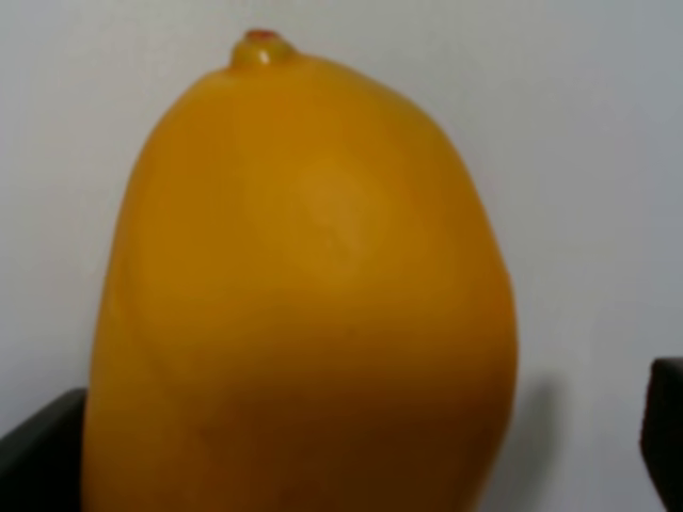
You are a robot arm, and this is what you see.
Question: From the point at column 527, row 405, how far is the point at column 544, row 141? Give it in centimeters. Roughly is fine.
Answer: ~6 cm

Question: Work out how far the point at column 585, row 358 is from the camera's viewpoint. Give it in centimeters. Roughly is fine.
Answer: About 15 cm.

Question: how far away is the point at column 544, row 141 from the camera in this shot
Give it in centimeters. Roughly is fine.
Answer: The point at column 544, row 141 sits about 14 cm away.

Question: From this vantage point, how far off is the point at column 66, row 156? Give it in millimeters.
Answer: Looks like 127 mm.

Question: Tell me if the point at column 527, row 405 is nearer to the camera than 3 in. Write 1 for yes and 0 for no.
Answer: 0

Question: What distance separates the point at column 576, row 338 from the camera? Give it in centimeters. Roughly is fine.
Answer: That's 15 cm.

